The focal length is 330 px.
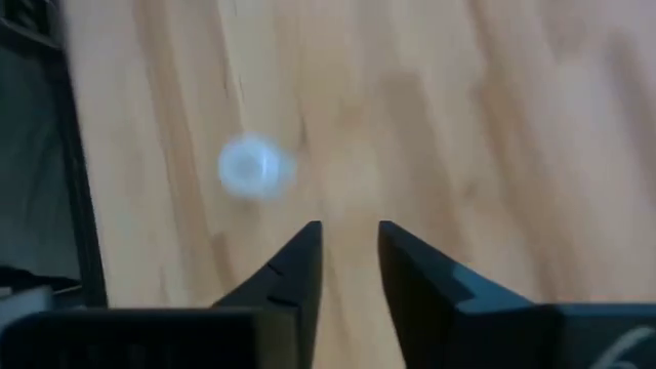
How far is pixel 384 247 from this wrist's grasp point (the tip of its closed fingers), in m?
0.01

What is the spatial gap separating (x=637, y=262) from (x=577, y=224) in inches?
1.51

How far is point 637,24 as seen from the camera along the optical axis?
0.671 ft

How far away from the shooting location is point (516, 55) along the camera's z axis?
216mm

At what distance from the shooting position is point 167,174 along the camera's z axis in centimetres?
25.9

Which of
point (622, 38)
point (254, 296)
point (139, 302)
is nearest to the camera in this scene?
point (254, 296)

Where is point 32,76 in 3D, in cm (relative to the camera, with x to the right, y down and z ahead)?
(-24.1, -8.9, 27.1)

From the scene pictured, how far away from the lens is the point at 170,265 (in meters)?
0.26

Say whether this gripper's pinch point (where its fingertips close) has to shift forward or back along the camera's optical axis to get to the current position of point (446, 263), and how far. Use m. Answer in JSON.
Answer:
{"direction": "back", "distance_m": 0.033}

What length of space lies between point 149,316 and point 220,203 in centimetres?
22.3

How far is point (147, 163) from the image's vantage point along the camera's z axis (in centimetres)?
26.2

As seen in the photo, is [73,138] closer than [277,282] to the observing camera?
No

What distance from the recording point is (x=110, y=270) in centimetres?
26.4

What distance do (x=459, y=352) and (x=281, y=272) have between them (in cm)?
3.7

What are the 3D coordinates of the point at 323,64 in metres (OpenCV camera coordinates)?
(-0.002, -0.087, 0.240)

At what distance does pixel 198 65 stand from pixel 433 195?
200 mm

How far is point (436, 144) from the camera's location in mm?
223

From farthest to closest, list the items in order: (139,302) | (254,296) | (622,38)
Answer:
(139,302)
(622,38)
(254,296)

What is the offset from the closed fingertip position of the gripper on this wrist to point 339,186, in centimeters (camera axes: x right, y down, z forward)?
(-0.1, -1.8, 12.5)

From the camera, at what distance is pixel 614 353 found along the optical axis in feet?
0.12

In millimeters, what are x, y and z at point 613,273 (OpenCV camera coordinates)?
(174, 54, 201)

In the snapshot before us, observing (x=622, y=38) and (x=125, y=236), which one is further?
(x=125, y=236)

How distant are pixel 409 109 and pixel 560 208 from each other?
0.373 feet

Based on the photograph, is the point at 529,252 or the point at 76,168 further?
the point at 76,168

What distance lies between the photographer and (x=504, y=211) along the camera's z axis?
8.41 inches

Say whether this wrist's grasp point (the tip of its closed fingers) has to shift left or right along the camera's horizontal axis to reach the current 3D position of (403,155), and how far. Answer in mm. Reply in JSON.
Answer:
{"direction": "right", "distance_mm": 41}

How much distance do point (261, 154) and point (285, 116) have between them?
6.8 cm
